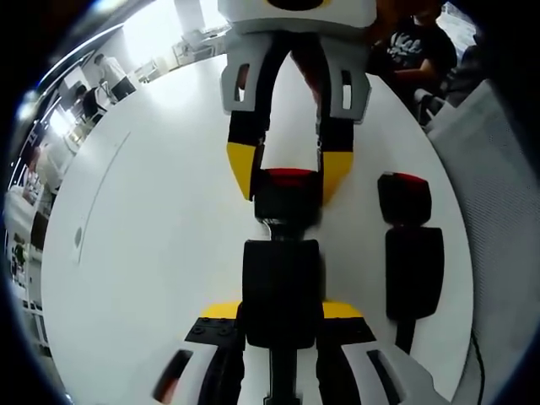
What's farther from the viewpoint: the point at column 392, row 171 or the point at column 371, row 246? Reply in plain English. Looking at the point at column 392, row 171 and the point at column 371, row 246, the one further back is the point at column 392, row 171.
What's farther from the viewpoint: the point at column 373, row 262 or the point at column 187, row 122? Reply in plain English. Looking at the point at column 373, row 262 and the point at column 187, row 122, the one further back is the point at column 187, row 122.
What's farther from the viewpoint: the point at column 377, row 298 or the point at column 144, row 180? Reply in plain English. Looking at the point at column 377, row 298 and the point at column 144, row 180, the one further back is the point at column 144, row 180.
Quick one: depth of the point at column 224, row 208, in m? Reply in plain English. Looking through the camera, the point at column 224, row 208 is about 0.159 metres away.
